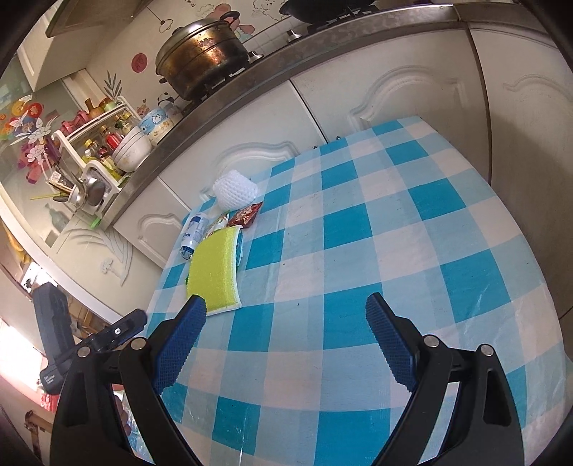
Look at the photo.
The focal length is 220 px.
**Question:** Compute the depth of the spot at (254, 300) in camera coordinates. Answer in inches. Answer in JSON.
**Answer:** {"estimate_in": 9.8}

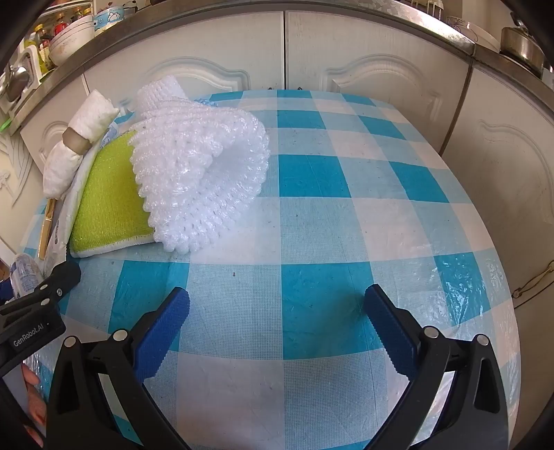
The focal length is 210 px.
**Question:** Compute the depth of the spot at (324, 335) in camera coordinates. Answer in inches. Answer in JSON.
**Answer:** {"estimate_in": 4.0}

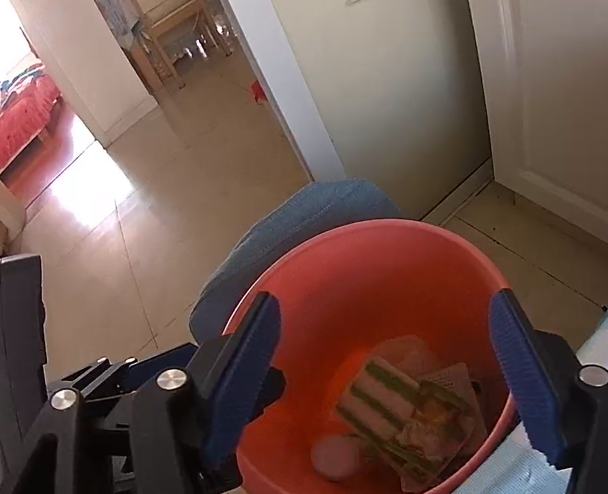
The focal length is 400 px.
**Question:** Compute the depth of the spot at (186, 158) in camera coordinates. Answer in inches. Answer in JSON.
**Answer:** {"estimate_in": 65.1}

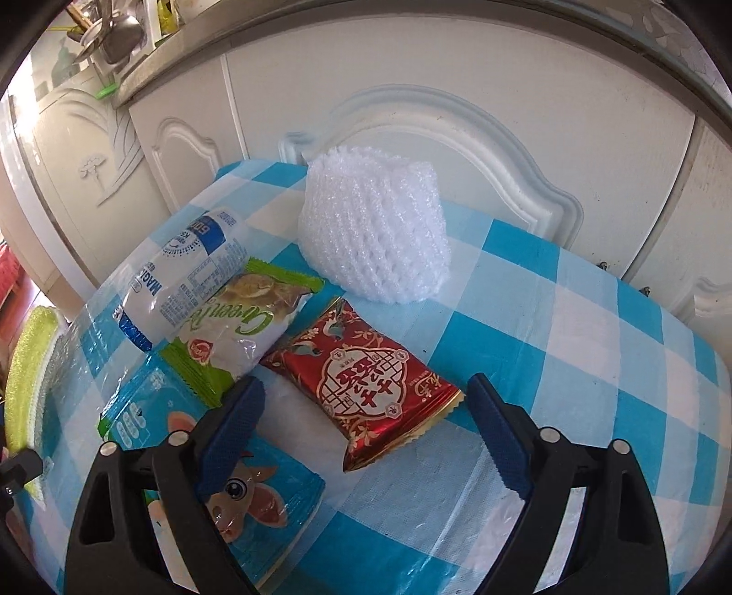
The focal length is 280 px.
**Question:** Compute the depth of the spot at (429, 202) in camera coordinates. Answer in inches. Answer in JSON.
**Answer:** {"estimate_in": 4.4}

